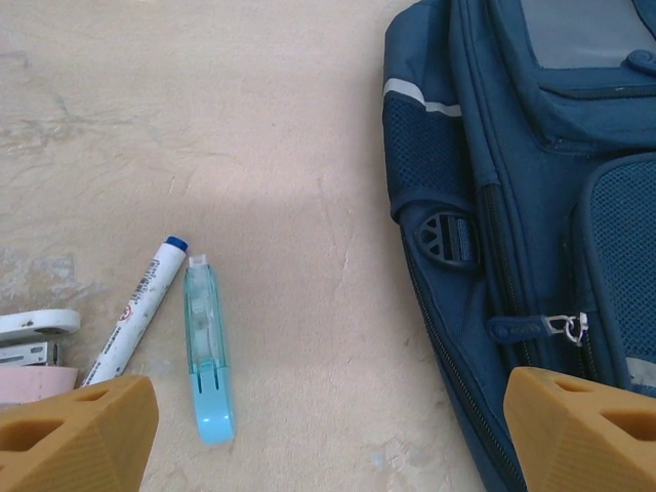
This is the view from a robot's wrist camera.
Q1. Would a gripper nudging the pale-blue correction-tape dispenser straight to the image's vertical midline push it left or right?
A1. right

Q2. If this photo were rotated 180 degrees, would the pale-blue correction-tape dispenser end up right of centre?
A2. yes

